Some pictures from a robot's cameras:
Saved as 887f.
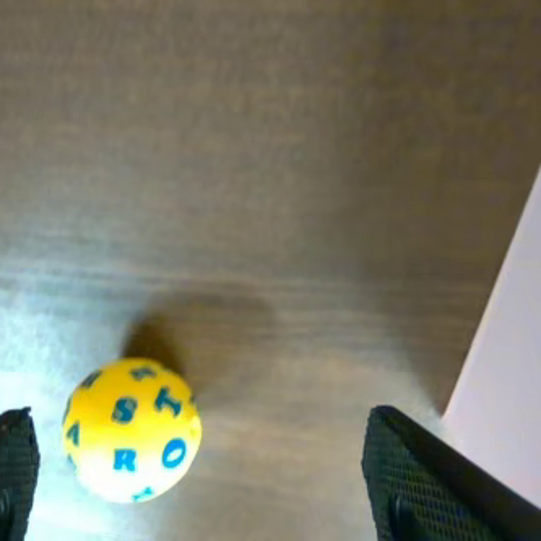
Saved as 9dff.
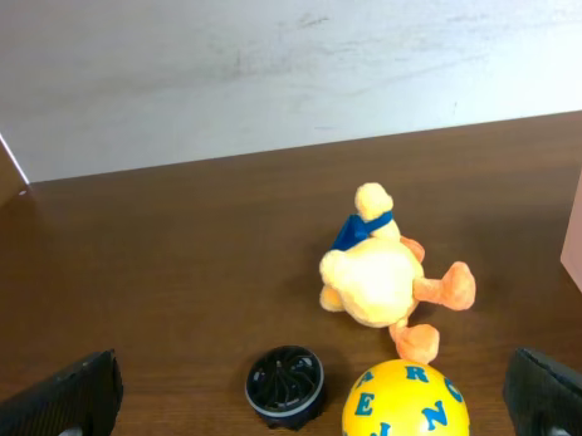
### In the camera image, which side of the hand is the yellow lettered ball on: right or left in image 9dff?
Right

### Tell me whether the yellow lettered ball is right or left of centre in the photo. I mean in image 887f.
Left

